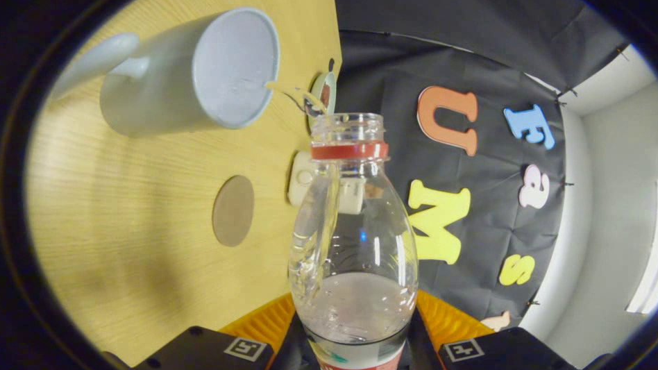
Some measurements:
Pick the farther one: the surface at (425, 266) or the surface at (200, 202).
the surface at (425, 266)
Estimate the depth separation of the surface at (524, 146) relative to the surface at (407, 234).
about 0.718 m
Find the real distance, not the image one, between the surface at (200, 202) and the surface at (425, 266).
about 0.817 m
